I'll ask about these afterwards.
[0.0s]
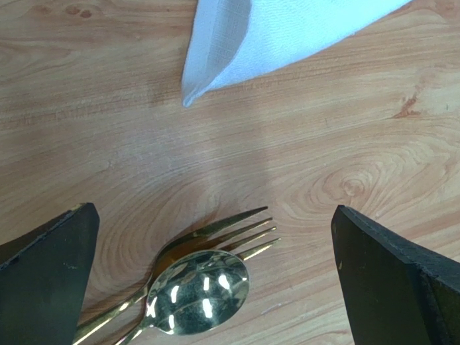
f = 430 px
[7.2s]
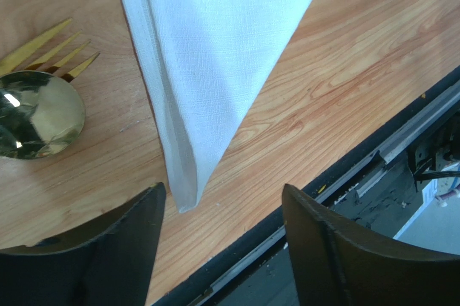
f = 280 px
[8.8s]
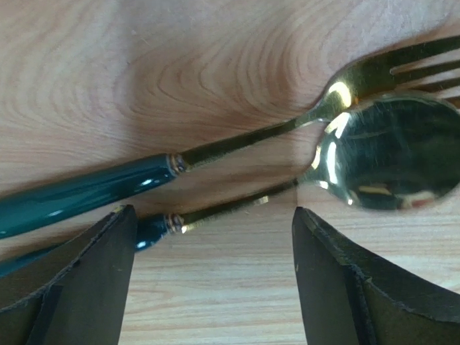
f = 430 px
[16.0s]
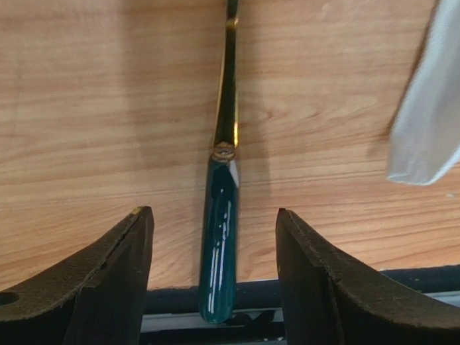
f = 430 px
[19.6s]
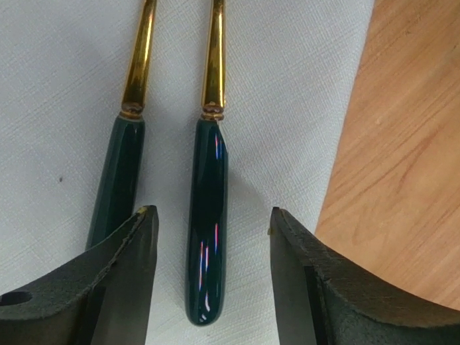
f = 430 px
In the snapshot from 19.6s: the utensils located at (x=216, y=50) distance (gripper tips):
6 centimetres.
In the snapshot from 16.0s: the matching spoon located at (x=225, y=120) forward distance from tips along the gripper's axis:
2 centimetres.
